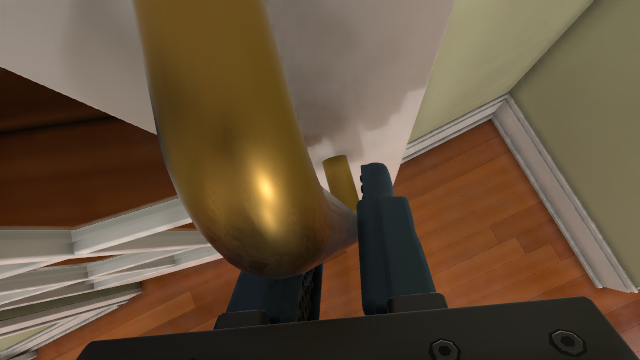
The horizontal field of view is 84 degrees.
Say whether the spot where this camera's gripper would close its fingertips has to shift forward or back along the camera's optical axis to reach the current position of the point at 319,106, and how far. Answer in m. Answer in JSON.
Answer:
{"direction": "back", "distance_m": 0.019}

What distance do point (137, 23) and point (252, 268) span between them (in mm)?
31

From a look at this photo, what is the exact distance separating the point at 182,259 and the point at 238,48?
38.61 inches

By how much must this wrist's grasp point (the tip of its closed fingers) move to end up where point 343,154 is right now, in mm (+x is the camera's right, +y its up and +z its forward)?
(6, 23, 66)

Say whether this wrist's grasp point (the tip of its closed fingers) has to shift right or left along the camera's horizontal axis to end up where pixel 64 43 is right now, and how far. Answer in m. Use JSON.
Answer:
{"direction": "left", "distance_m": 0.057}

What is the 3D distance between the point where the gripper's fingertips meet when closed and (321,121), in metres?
0.033

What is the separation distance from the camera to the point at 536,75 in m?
0.834

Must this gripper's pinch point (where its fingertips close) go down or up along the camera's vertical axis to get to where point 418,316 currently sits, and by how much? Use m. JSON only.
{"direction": "down", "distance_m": 0.016}

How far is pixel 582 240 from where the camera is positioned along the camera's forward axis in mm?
967

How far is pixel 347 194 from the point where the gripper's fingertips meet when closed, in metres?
0.060

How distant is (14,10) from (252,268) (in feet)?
0.194

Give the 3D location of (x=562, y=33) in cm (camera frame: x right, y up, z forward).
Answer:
(46.7, 28.2, 68.9)

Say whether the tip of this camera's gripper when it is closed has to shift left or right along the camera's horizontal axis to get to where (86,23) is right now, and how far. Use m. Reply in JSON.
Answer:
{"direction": "left", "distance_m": 0.051}

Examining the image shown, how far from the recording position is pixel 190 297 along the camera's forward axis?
1178 mm

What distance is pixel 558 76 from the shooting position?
30.12 inches

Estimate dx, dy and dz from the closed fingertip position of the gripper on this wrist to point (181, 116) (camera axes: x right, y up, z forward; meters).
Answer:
(-0.022, 0.014, -0.118)

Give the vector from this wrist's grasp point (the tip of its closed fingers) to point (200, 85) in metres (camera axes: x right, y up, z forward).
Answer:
(-0.020, 0.017, -0.118)

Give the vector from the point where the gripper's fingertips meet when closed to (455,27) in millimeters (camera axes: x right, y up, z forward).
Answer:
(160, 197, 290)

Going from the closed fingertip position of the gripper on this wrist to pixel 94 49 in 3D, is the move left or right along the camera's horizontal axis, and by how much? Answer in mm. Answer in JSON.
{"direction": "left", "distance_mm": 54}

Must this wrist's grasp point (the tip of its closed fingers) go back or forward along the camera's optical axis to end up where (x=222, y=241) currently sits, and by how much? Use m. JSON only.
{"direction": "back", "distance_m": 0.114}
